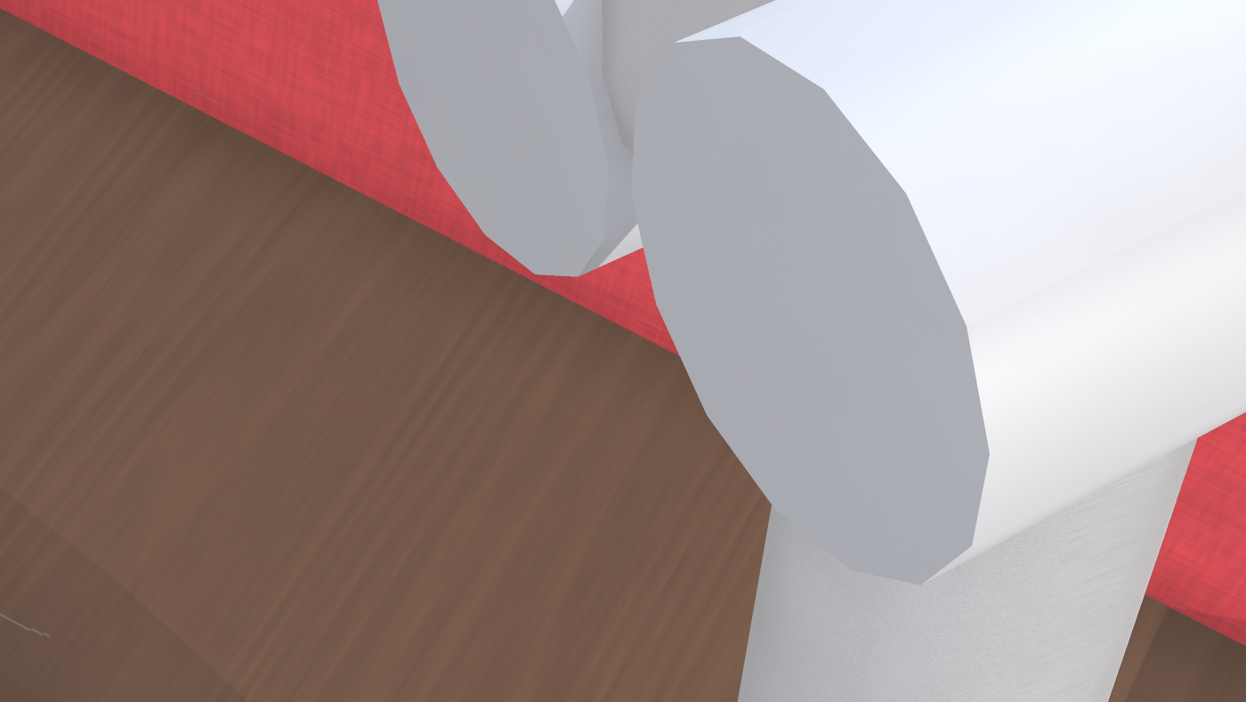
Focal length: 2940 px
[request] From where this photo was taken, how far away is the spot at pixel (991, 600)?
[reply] roughly 541 mm
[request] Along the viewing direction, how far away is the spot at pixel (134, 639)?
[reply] roughly 988 mm
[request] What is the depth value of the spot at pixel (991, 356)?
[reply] roughly 453 mm
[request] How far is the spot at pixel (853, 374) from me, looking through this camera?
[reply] roughly 484 mm
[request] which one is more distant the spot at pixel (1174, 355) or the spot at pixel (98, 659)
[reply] the spot at pixel (98, 659)
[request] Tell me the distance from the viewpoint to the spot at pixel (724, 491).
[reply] roughly 1057 mm
